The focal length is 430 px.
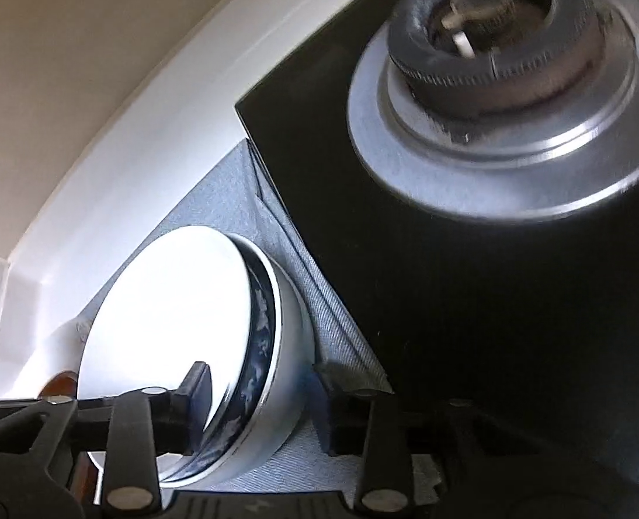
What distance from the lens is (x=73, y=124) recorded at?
0.389 metres

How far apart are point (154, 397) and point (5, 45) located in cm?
40.7

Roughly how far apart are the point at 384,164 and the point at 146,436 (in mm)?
186

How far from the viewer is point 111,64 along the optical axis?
14.32 inches

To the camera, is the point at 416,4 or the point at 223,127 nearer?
the point at 416,4

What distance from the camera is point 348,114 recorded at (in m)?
0.259

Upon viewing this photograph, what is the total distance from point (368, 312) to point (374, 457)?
12.7cm

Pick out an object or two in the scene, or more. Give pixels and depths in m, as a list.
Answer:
- blue-patterned bowl (278, 345): 0.138 m

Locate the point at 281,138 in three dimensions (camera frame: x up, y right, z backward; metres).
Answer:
(0.084, -0.025, -0.294)

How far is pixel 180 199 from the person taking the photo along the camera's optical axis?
319mm

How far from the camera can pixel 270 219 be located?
0.812ft

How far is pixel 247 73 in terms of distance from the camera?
1.216ft

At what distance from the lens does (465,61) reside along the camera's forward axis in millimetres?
173

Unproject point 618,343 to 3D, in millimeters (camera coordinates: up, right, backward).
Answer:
(-29, 109, -127)

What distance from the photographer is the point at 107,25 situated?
0.334 meters

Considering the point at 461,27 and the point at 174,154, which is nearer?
the point at 461,27

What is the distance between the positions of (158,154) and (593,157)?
38.2cm

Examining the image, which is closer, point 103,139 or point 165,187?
point 165,187
